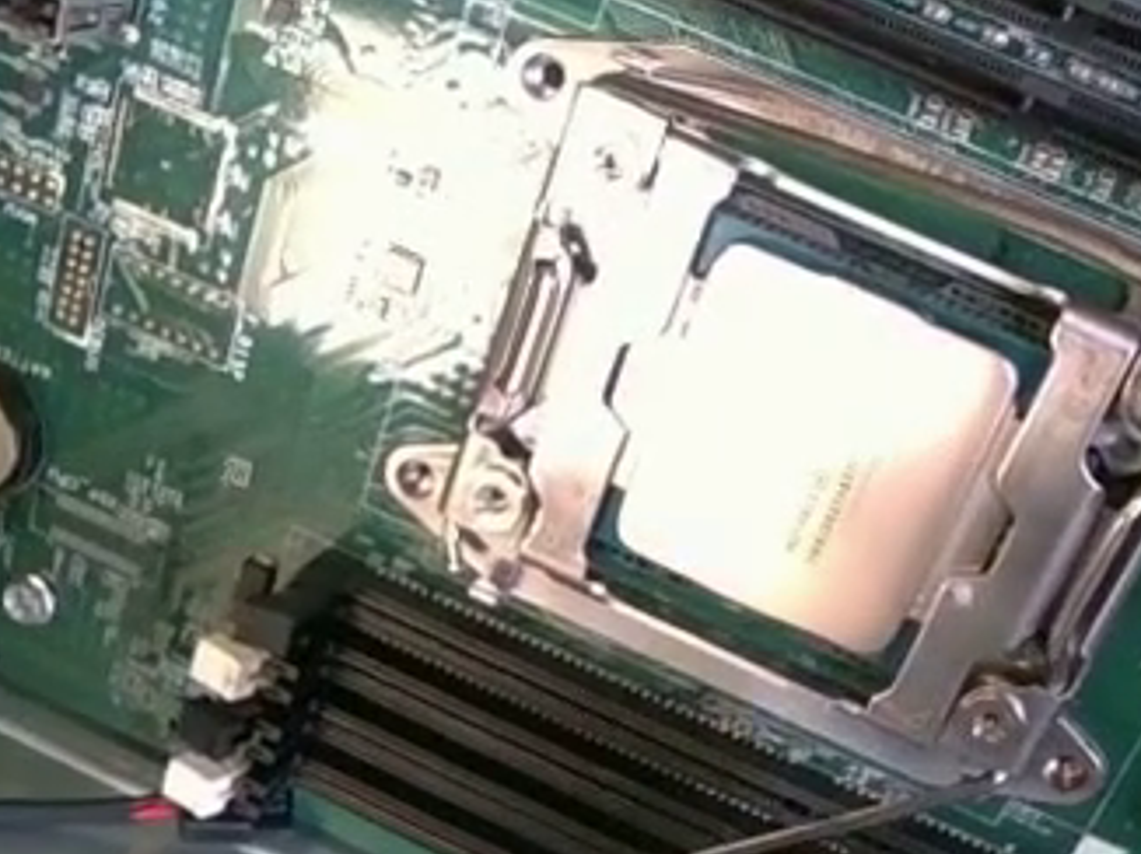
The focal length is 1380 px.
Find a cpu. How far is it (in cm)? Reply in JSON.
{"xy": [813, 456], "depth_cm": 16.3}
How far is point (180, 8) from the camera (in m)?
0.171
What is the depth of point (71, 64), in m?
0.177
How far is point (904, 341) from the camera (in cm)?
15.7
